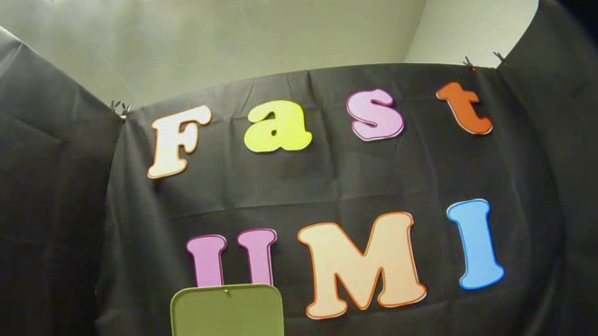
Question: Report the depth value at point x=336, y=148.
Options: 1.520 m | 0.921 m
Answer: 0.921 m

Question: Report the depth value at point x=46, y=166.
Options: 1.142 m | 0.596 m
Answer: 0.596 m

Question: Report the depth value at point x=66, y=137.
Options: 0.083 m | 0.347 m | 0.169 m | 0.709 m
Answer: 0.709 m

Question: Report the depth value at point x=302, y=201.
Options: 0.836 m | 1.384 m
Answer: 0.836 m

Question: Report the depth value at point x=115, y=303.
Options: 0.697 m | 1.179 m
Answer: 0.697 m

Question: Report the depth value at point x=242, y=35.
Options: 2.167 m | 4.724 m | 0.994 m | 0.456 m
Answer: 2.167 m

